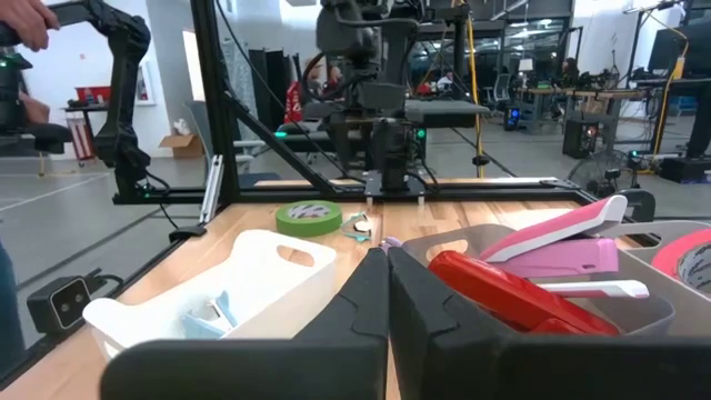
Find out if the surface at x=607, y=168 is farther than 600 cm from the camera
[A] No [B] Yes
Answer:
A
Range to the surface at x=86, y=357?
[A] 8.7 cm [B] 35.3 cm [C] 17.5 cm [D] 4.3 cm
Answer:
B
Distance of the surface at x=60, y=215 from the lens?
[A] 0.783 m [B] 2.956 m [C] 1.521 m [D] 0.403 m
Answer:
B
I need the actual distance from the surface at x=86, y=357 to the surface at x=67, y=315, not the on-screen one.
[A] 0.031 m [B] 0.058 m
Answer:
B
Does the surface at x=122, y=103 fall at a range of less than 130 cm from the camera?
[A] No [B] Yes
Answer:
B
